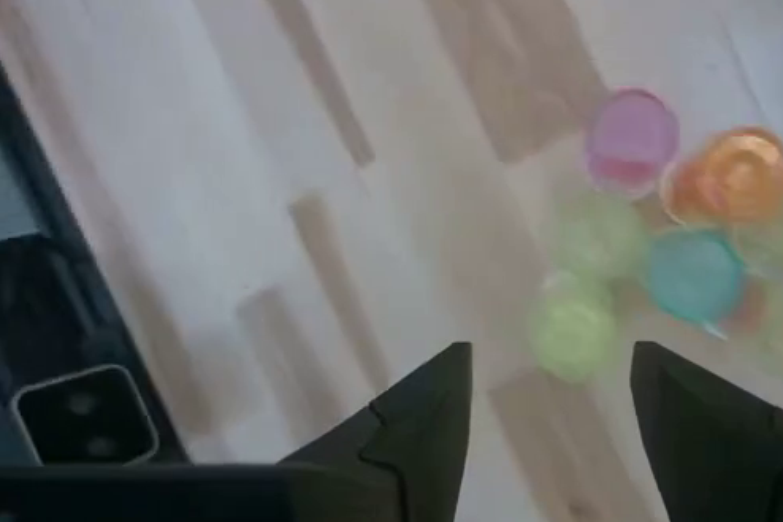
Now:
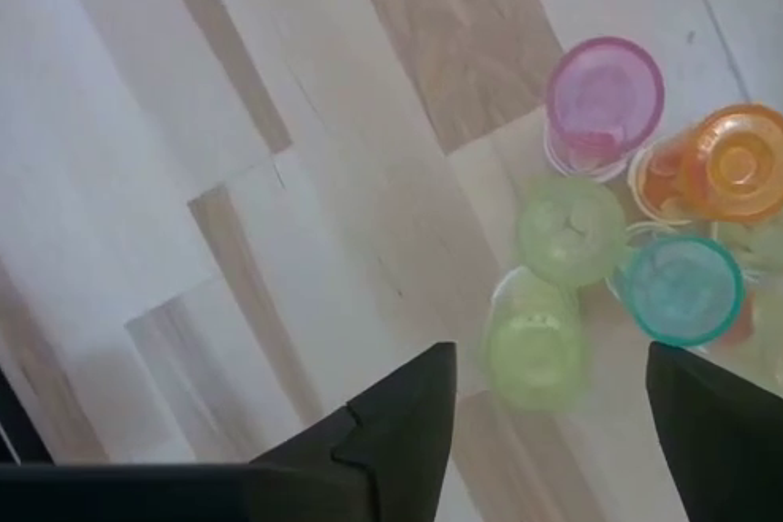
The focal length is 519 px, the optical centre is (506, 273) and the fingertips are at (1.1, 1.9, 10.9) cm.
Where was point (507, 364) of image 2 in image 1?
[551, 345]
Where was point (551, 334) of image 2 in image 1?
[586, 319]
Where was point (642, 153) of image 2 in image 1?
[669, 168]
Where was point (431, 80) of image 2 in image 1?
[491, 101]
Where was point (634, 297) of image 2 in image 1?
[658, 286]
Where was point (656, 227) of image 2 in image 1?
[682, 235]
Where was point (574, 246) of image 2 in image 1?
[603, 250]
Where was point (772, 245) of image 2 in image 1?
[779, 240]
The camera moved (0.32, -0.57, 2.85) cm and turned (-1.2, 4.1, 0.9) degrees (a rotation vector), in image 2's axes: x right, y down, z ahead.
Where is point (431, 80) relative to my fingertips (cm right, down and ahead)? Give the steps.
Match in image 1: (491, 101)
Lens distortion: small
Without the rotation = (491, 101) rotated by (1.2, -4.1, -0.9) degrees = (451, 89)
Parallax in x = 451 − 431 = 20 px
Pixels from centre = 451 − 506 = -55 px
Depth = (focal length × move right − pixels from centre × move ahead) ÷ parallax = (519 × 0.32 − (-55) × 2.85) ÷ 20 = (166.08 − (-156.75)) ÷ 20 = 322.83 ÷ 20 = 16.1 cm
Right of the camera = (x − centre x) × depth ÷ focal length = (431 − 506) × 16.1 ÷ 519 = -2.3 cm
Down from the camera = (y − centre y) × depth ÷ focal length = (80 − 273) × 16.1 ÷ 519 = -6.0 cm
Offset = (right, down, depth) − fingertips = (-2.3, -6.0, 16.1) − (1.1, 1.9, 10.9) = (-3.4, -7.9, 5.2) cm
Is that point where the fingertips would close? no
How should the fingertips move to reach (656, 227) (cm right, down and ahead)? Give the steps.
Match in image 1: (682, 235)
Lens distortion: small
Without the rotation = (682, 235) rotated by (1.2, -4.1, -0.9) degrees = (641, 223)
Parallax in x = 641 − 656 = -15 px
Pixels from centre = 641 − 506 = 135 px
Depth = (focal length × move right − pixels from centre × move ahead) ÷ parallax = (519 × 0.32 − 135 × 2.85) ÷ (-15) = (166.08 − 384.75) ÷ (-15) = -218.67 ÷ (-15) = 14.6 cm
Right of the camera = (x − centre x) × depth ÷ focal length = (656 − 506) × 14.6 ÷ 519 = 4.2 cm
Down from the camera = (y − centre y) × depth ÷ focal length = (227 − 273) × 14.6 ÷ 519 = -1.3 cm
Offset = (right, down, depth) − fingertips = (4.2, -1.3, 14.6) − (1.1, 1.9, 10.9) = (3.1, -3.2, 3.7) cm
Is that point where the fingertips would close? no
